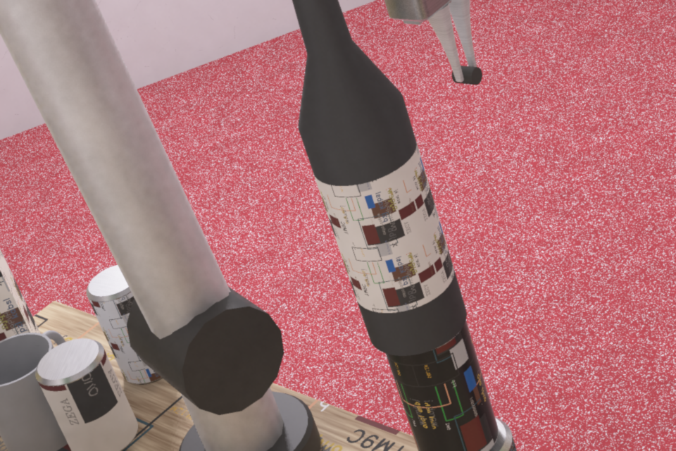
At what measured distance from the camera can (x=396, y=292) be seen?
1082mm

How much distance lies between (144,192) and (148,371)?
1.340 feet

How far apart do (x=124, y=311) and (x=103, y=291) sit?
0.102 feet

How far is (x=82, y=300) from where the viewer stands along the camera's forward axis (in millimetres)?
3502

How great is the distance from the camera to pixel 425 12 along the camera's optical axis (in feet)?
4.579

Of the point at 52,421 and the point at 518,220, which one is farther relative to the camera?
the point at 518,220

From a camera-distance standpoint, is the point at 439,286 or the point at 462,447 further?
the point at 462,447

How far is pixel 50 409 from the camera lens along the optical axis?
158.4cm

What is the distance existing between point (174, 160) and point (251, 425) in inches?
102.20

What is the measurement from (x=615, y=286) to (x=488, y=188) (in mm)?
528

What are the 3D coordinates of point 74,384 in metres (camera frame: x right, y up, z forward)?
(-0.263, -0.159, 1.512)

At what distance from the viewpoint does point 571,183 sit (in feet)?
10.914

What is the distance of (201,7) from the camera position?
4.367 meters

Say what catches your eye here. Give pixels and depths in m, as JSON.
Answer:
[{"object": "cap", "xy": [470, 75], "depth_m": 1.480}, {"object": "mug", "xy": [26, 394], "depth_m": 1.564}]

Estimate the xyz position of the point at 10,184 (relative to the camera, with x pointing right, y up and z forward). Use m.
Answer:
(-0.892, 0.110, 4.131)

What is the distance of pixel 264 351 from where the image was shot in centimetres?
138.7

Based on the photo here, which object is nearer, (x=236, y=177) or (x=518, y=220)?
(x=518, y=220)

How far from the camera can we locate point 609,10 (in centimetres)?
398.6
